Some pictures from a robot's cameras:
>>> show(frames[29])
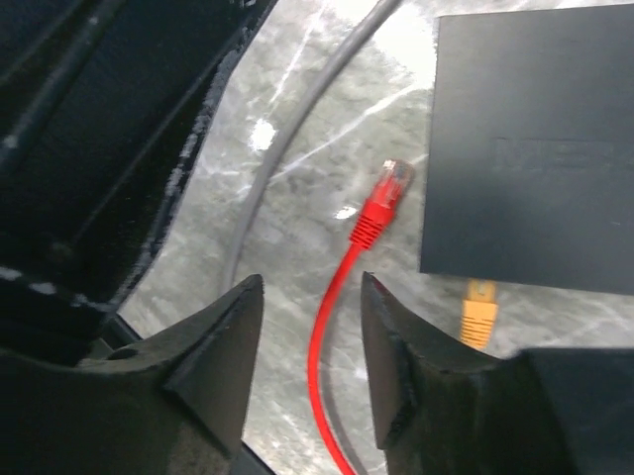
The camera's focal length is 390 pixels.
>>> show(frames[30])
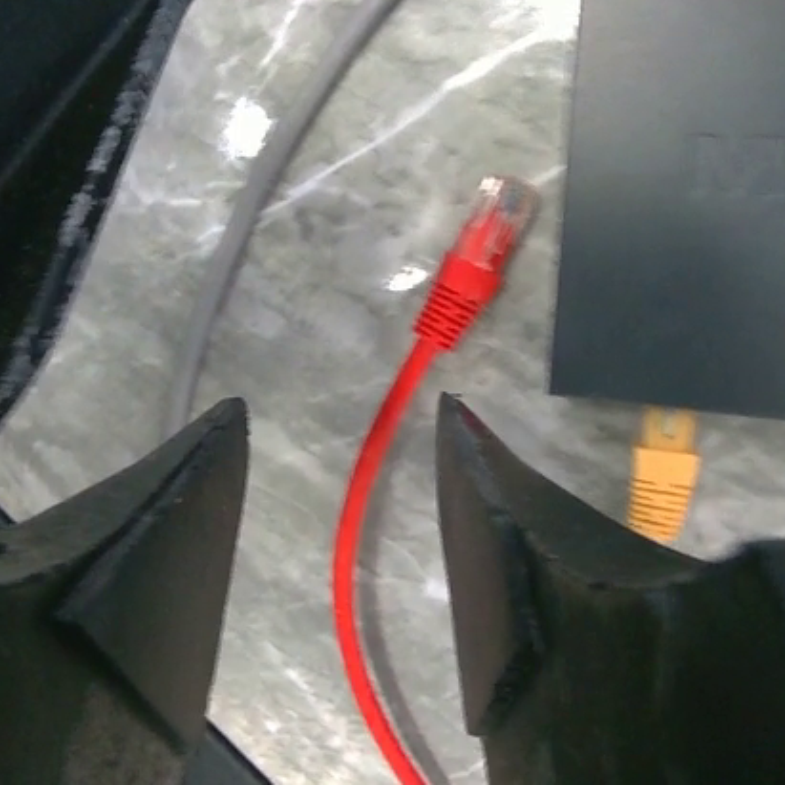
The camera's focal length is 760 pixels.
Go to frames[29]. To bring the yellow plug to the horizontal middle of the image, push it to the left.
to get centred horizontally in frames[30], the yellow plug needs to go left.
